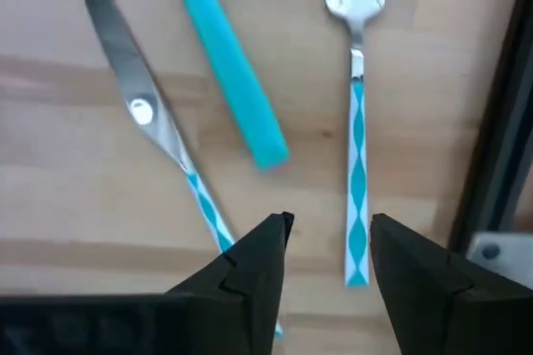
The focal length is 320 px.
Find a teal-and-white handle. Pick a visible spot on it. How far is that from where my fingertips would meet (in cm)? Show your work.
Where the fingertips would meet: pixel (335, 233), depth: about 10.9 cm
Teal-and-white handle: pixel (357, 274), depth: about 21.0 cm
Forward = object depth - fingertip depth = 21.0 - 10.9 = 10.1 cm
Right of the fingertips: about 2.5 cm
Down from the fingertips: about 4.5 cm
Distance = sqrt(forward^2 + right^2 + down^2) = sqrt(10.1^2 + 2.5^2 + 4.5^2) = 11.3 cm
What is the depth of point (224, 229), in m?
0.19
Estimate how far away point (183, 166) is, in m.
0.18
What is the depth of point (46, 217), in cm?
18.7
